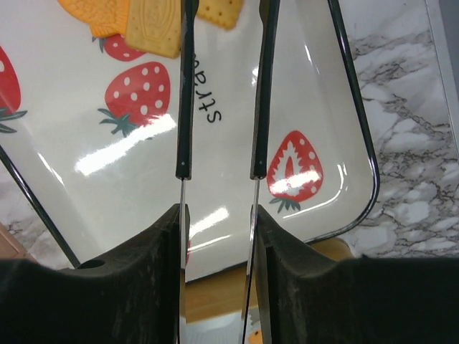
(1) Relative to the gripper, is the fish-shaped cookie at x=105, y=16 positioned on the left or the right in this image?
Solution: Left.
(2) Should the strawberry tray at x=90, y=104 be slid right or left to be centred horizontally, assuming the camera doesn't move?
Solution: Right.
(3) If the fish-shaped cookie at x=105, y=16 is your reference, is the strawberry tray at x=90, y=104 up or down in this image?
Solution: Down.
